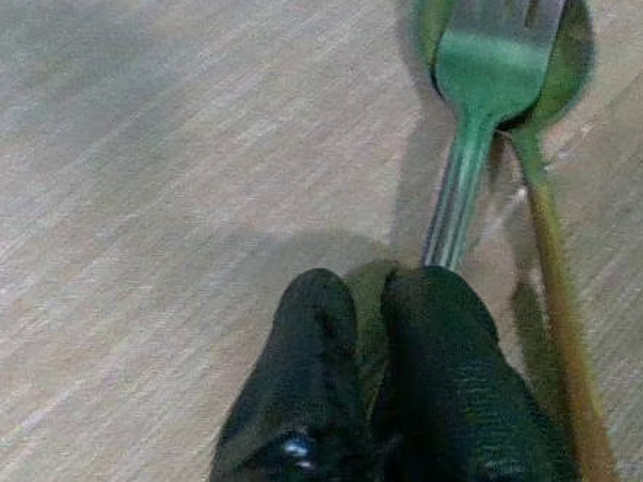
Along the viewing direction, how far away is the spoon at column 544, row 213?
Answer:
Close to 115 millimetres.
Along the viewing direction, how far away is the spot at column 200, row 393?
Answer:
Close to 106 millimetres.
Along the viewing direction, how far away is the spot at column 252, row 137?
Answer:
Close to 127 millimetres.
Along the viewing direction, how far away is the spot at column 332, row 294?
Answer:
Close to 96 millimetres.
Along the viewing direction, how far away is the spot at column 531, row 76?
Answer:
Close to 123 millimetres.
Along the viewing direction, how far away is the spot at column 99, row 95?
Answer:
Close to 132 millimetres.
